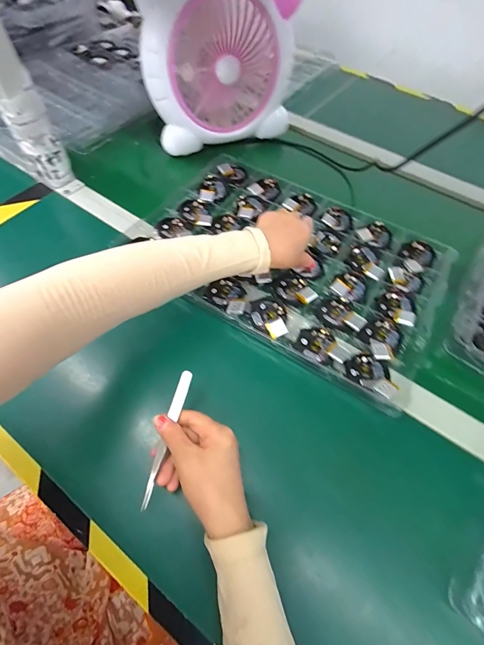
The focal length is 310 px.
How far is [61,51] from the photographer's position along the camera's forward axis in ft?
2.565

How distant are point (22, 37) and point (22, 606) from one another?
1052mm

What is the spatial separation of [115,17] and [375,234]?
1005 millimetres

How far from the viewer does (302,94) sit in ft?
2.533

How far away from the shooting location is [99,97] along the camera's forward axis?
643mm

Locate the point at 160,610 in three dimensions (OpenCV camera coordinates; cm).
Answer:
(-7.1, 25.0, 27.1)

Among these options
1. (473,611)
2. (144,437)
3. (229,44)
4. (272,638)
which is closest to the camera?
(272,638)

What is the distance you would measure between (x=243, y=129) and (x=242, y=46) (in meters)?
0.121

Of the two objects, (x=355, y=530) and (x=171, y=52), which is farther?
(x=171, y=52)

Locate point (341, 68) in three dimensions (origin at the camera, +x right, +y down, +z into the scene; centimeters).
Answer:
(25.6, -65.3, 80.3)

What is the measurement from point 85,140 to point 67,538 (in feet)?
2.180

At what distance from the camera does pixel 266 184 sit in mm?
558

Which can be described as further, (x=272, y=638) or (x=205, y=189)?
(x=205, y=189)

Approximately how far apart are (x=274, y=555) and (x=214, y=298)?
1.191ft

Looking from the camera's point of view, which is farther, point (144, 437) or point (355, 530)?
point (144, 437)

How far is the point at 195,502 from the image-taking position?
9.98 inches

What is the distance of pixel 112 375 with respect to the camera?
0.474 m

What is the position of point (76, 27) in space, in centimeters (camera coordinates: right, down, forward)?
(-40.7, -72.5, 76.8)

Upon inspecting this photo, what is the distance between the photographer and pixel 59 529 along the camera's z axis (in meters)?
0.433

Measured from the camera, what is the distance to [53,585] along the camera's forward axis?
1.192ft

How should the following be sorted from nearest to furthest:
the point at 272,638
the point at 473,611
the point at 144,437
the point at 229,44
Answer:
the point at 272,638, the point at 473,611, the point at 144,437, the point at 229,44

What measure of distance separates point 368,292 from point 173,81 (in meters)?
0.465

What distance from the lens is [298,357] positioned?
385mm
